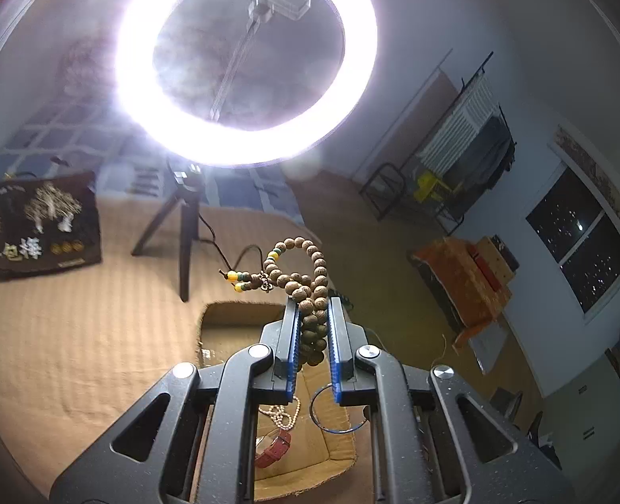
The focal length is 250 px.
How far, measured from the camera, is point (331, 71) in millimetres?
200

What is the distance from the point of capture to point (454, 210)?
7.431ft

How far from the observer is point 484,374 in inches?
48.63

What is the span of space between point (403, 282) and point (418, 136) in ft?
4.824

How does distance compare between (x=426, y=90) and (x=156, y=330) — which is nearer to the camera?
(x=156, y=330)

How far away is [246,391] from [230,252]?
42.5cm

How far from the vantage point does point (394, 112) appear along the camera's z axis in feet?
5.685

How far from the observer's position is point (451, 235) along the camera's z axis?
2809 millimetres

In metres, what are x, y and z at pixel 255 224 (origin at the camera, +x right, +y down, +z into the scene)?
(-0.126, -0.064, 0.558)

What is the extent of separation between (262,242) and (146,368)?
35.6 cm

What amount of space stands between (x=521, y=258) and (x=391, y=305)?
221.6cm

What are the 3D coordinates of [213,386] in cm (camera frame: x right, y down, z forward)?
(-3.2, 4.4, 6.7)

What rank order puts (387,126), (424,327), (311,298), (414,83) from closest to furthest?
(311,298), (424,327), (414,83), (387,126)

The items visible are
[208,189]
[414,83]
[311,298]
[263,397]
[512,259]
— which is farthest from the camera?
[414,83]

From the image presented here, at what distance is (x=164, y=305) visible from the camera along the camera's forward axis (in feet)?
1.054

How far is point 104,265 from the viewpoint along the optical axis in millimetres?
290

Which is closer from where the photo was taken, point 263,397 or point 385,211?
point 263,397

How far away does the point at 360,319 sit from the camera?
1.038 metres

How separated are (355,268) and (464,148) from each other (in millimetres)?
1544

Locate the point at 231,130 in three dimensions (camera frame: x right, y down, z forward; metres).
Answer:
(-0.085, -0.129, 0.230)

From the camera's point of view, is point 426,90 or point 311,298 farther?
point 426,90

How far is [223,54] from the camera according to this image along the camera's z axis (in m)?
0.168
